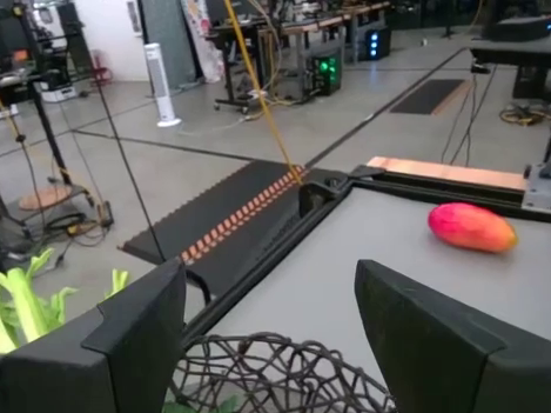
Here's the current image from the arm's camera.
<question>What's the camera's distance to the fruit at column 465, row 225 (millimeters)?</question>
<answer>533 mm</answer>
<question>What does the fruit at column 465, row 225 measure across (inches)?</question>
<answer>2.3 in</answer>
